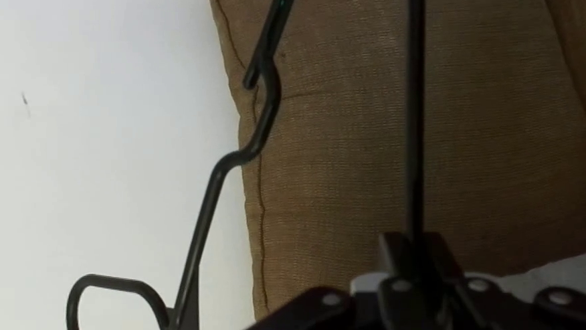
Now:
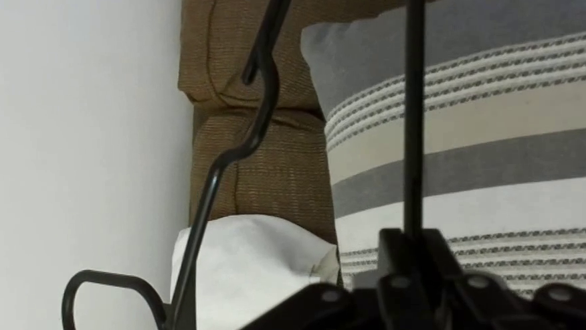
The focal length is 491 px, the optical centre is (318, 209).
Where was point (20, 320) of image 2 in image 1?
out of view
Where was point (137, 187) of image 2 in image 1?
out of view
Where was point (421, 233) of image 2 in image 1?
on the gripper
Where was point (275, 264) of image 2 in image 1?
out of view
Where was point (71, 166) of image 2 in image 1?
out of view
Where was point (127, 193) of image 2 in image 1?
out of view
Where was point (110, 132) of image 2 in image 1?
out of view
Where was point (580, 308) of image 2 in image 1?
on the gripper
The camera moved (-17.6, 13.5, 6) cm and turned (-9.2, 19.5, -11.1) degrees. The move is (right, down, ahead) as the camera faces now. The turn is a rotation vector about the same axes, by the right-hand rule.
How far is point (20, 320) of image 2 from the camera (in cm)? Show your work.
Match in image 1: out of view, so can't triangulate
Depth ~ 47.5 cm
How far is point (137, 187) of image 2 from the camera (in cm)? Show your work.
Match in image 1: out of view, so can't triangulate
Depth ~ 53.9 cm
